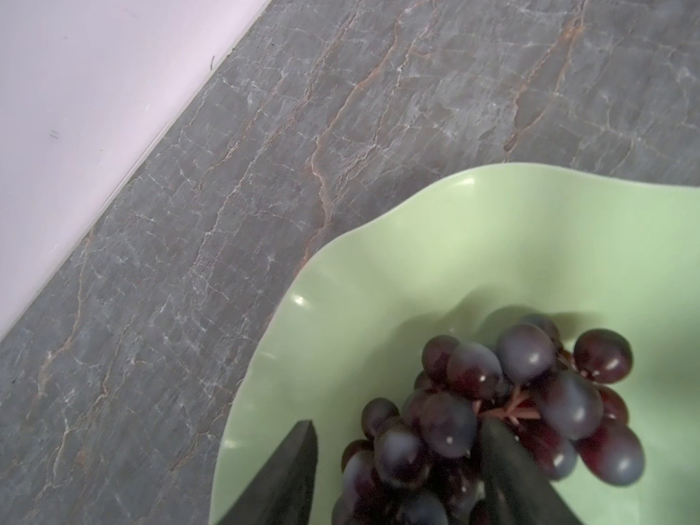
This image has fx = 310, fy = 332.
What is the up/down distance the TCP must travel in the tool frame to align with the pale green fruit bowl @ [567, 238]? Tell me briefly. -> Estimate: 4.7 centimeters up.
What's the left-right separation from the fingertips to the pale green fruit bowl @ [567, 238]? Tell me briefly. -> 6.1 centimeters to the right or so.
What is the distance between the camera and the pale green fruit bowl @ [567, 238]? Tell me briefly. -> Looks like 10.5 centimeters.
